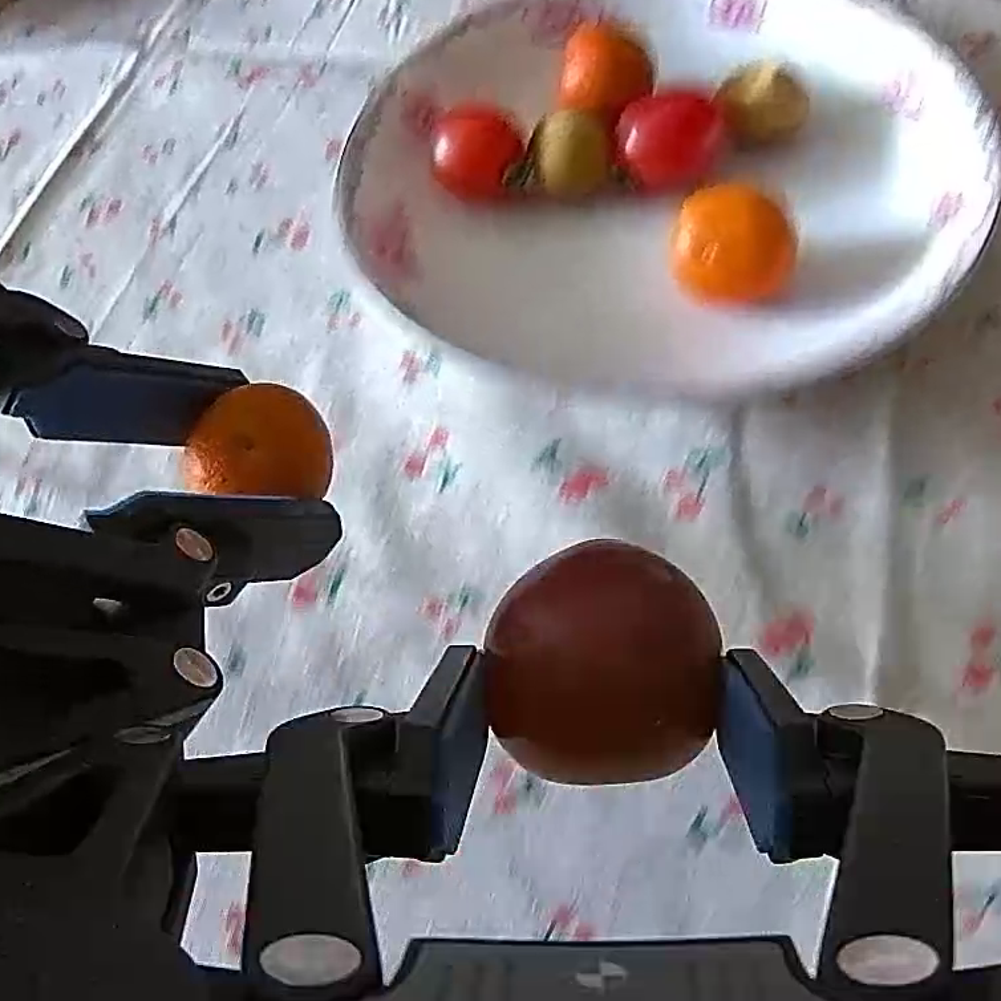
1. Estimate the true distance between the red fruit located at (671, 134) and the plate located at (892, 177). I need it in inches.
Approx. 2.6 in
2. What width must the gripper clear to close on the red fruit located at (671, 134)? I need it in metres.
Approx. 0.030 m
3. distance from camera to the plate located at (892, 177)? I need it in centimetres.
Approx. 27.0 cm
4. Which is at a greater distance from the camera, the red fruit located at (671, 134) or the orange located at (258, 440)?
The red fruit
